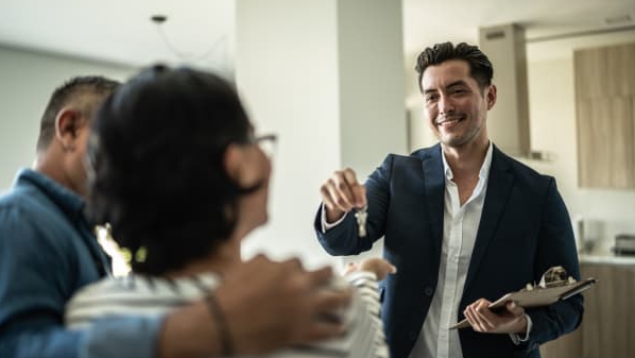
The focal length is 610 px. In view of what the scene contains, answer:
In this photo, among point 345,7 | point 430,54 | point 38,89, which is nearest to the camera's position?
point 430,54

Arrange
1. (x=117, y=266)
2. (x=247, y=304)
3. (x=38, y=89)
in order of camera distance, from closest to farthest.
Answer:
1. (x=247, y=304)
2. (x=117, y=266)
3. (x=38, y=89)

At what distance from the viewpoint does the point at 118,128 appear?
683 mm

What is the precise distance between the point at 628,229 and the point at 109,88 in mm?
6056

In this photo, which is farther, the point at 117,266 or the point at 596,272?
the point at 596,272

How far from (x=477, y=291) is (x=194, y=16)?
371 cm

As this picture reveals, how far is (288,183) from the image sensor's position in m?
3.30

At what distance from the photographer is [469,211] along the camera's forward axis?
5.41 ft

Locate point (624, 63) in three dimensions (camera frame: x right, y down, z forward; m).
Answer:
(2.64, -1.00, 5.31)

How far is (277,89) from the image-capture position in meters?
3.31

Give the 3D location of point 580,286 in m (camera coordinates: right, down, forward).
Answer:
(0.60, 0.24, 1.40)

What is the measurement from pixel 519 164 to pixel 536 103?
5197mm

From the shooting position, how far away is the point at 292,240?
3276 mm

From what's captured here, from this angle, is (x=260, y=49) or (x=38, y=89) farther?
(x=38, y=89)

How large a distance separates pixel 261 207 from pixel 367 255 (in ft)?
8.75

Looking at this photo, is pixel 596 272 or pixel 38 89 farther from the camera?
pixel 38 89

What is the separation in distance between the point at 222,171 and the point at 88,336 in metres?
0.22

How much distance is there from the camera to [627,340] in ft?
16.4

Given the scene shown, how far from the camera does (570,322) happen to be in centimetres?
157

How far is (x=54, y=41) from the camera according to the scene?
547 centimetres

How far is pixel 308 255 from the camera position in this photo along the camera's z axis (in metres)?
3.26

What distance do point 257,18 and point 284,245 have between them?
1265 mm

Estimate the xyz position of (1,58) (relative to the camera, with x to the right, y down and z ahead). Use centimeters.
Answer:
(-296, -112, 571)
